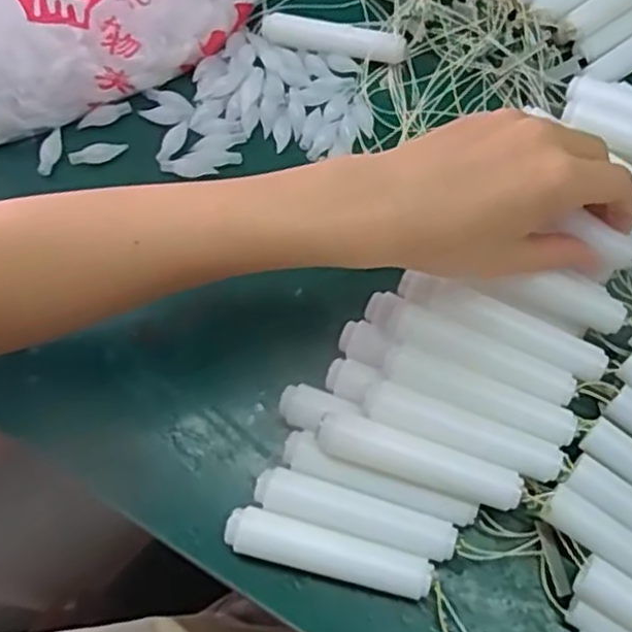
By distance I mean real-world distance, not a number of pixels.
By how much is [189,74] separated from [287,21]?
71 millimetres

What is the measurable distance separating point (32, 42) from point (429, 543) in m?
0.364

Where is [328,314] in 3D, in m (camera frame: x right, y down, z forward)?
(0.007, -0.001, 0.385)

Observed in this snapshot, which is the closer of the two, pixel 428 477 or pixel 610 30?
pixel 428 477

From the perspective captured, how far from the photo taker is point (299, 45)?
1.524ft

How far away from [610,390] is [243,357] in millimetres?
181

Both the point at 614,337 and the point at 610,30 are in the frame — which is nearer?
the point at 614,337

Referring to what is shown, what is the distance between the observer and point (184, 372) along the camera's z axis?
1.262 feet

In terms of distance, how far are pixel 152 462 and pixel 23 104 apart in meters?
0.233

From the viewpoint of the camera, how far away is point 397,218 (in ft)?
0.972

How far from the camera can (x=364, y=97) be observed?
0.449 meters

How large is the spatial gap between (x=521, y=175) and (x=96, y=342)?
0.768ft

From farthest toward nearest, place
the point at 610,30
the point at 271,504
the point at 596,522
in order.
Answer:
the point at 610,30 > the point at 271,504 > the point at 596,522

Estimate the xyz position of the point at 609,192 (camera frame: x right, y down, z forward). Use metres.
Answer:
(0.126, -0.053, 0.305)

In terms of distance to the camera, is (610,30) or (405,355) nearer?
(405,355)

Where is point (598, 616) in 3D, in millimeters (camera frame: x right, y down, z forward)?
(113, 121, 290)

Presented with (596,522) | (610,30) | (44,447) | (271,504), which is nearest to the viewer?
(596,522)

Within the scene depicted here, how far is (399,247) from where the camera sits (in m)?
0.303

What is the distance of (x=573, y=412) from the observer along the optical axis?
323 mm

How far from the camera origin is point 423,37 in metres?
0.453

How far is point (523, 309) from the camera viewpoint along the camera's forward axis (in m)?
0.343

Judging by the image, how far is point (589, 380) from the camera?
0.327m

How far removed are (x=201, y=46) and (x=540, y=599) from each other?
1.199 feet
